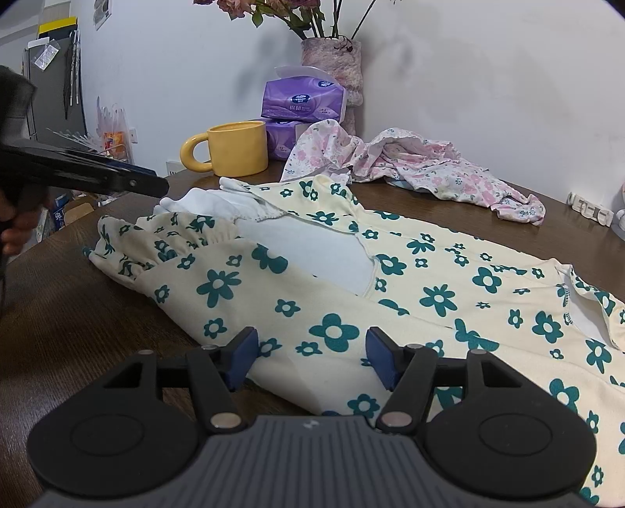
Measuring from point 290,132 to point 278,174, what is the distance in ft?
0.274

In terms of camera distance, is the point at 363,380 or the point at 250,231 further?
the point at 250,231

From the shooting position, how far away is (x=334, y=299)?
0.191 m

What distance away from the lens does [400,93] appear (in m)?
0.530

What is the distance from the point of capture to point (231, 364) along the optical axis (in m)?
0.095

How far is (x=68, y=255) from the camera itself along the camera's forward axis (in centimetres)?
26.1

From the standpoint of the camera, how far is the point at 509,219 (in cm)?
32.0

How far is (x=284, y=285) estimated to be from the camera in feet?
0.640

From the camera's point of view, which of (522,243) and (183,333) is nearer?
(183,333)

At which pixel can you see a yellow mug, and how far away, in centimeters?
(238, 149), 40.6 centimeters

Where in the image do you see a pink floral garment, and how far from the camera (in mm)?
(410,164), 397 mm

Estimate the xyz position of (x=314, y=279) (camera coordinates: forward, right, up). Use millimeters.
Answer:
(200, 1, -10)

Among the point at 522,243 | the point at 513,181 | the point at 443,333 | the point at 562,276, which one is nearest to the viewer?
the point at 443,333

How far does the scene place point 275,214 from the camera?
0.305 metres

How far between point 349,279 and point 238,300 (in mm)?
84

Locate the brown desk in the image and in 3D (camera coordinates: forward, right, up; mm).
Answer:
(70, 312), at (185, -209, -41)

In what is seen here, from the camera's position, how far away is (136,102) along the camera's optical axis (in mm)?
1129

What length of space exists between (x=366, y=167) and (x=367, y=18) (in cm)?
41.5

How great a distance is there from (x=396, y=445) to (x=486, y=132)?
0.615m

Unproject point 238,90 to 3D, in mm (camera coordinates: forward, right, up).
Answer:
(764, -228, 538)
